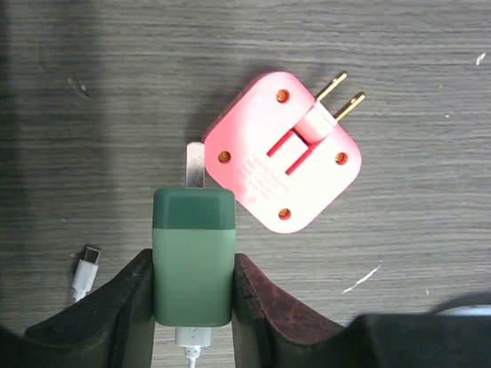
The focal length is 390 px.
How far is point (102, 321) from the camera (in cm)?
8.2
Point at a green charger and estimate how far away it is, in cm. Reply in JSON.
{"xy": [193, 226], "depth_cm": 12.0}
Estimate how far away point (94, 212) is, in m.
0.191
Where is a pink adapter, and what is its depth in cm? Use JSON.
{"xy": [284, 155], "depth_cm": 17.2}
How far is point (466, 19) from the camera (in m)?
0.172
